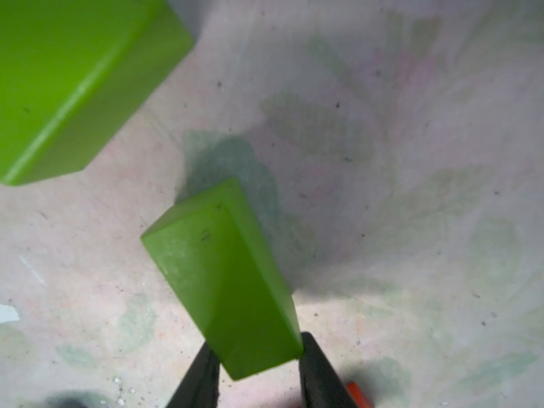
**How far apart are the spot at pixel (509, 315) and the spot at pixel (426, 174) in real space, point to point? Use cm.**
9.2

**How far apart are the spot at pixel (329, 280) and the spot at pixel (486, 248) in real space, point to point? Use cm.**
7.2

**How far apart are the spot at pixel (426, 369) and the spot at pixel (204, 270) in real space, point to point? Use cm.**
14.2

